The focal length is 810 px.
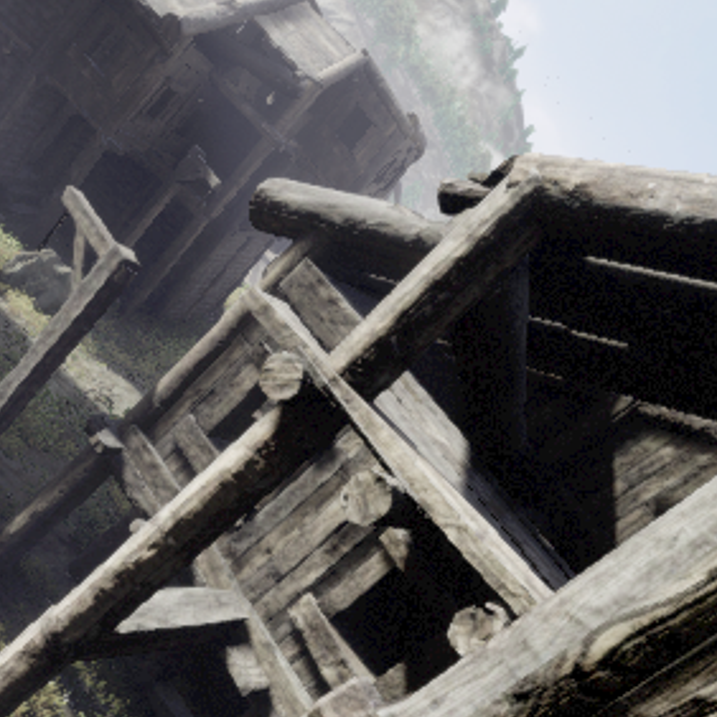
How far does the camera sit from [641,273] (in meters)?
6.20

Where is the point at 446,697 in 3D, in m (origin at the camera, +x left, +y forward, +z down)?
(-0.26, 2.33, 1.02)

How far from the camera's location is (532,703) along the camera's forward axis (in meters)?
2.22

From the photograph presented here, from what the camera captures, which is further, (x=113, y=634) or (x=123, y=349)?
(x=123, y=349)

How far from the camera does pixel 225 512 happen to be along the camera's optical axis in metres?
5.38

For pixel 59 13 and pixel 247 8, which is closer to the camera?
pixel 59 13

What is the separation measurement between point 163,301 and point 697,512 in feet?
81.5

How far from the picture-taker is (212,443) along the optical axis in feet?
28.1

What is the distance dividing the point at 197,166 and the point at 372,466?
48.5 feet

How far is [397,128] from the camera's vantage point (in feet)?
82.2

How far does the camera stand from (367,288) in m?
10.2

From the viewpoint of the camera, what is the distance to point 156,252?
2598 cm

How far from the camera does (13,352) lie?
15570mm

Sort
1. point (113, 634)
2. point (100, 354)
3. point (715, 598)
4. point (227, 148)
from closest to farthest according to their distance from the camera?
point (715, 598)
point (113, 634)
point (100, 354)
point (227, 148)

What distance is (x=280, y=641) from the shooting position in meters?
7.65

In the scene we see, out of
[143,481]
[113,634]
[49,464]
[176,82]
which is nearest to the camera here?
[113,634]

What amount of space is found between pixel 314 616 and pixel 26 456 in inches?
309

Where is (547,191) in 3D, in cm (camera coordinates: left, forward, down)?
(-103, 496, -88)

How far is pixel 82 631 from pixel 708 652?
15.3ft

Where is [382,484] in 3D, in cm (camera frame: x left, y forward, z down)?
(-12, 455, 73)

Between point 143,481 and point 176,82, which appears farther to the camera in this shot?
point 176,82

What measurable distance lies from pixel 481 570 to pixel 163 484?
5.02 metres

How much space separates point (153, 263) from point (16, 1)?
7828 millimetres
